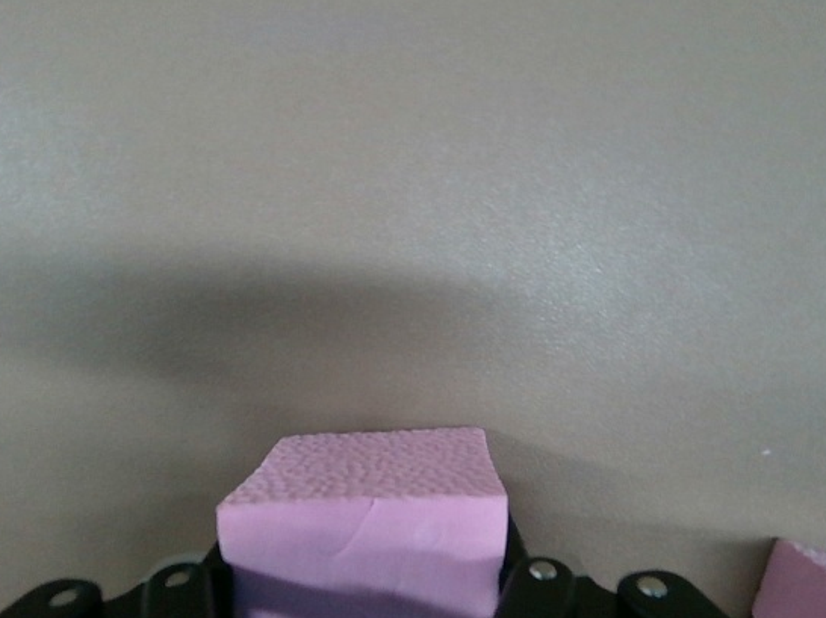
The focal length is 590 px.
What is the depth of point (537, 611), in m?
0.101
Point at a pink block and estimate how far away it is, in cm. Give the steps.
Pixel: (363, 540)
Opposite edges: (221, 544), (504, 544)
Size in pixels = 504 - 221 = 283 px
Real size ~ 5.7 cm
Depth = focal length * real size / size in pixels = 590 * 5.7 / 283 = 11.9 cm
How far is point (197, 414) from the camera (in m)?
0.172
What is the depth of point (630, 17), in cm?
16.8
